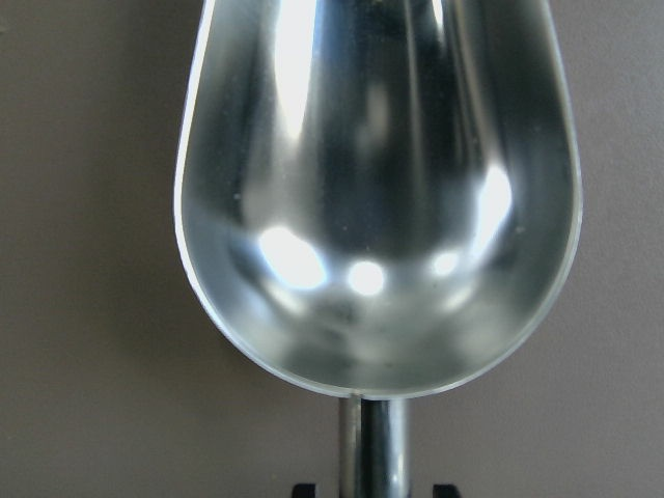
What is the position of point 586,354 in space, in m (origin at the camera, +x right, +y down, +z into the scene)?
(0.087, 0.037, 0.164)

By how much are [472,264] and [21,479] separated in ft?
0.597

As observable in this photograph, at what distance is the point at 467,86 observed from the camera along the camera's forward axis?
0.455 feet

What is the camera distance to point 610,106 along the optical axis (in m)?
0.151

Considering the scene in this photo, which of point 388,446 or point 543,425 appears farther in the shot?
point 543,425

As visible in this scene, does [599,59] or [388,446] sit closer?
[388,446]

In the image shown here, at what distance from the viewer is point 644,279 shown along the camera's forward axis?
16.0 cm

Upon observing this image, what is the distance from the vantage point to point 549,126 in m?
0.131

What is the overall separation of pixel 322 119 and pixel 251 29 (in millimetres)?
31

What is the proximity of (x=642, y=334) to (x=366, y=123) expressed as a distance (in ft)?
0.387

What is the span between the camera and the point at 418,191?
0.459ft

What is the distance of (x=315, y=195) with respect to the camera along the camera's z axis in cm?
14.0

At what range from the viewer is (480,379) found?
0.167m

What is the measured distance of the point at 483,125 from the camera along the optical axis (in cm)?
13.8

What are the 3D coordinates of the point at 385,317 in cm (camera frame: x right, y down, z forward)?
(1.4, 2.0, 13.3)

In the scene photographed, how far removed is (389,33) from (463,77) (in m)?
0.025

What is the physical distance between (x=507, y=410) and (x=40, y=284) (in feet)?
0.554

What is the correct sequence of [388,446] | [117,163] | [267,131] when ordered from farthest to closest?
[117,163], [267,131], [388,446]

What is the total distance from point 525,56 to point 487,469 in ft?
0.455

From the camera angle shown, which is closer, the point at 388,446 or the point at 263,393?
the point at 388,446

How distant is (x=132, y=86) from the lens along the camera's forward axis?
0.507 ft

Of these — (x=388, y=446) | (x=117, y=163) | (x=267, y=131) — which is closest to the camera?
(x=388, y=446)

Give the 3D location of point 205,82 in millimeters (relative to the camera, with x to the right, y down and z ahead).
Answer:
(-34, -45, 129)
